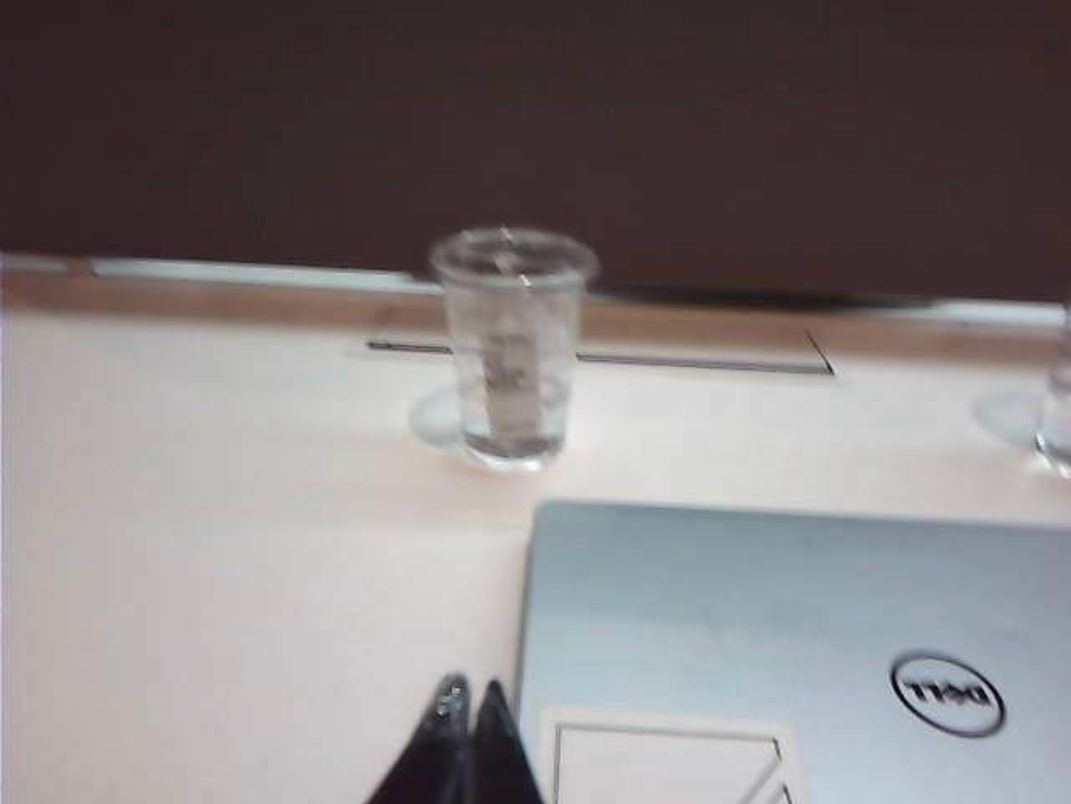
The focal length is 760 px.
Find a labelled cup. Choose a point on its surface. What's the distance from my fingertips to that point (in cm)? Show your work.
Where the fingertips would meet: pixel (475, 708), depth ≈ 9.5 cm
Labelled cup: pixel (511, 344), depth ≈ 41.5 cm
Forward = object depth − fingertip depth = 41.5 − 9.5 = 32.0 cm
Right of the fingertips ≈ -1.2 cm
Down from the fingertips ≈ -7.1 cm
Total distance = √(forward² + right² + down²) = √(32.0² + (-1.2)² + (-7.1)²) = 32.8 cm
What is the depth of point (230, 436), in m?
0.488
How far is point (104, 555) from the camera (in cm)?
38.0
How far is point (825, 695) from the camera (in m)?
0.288
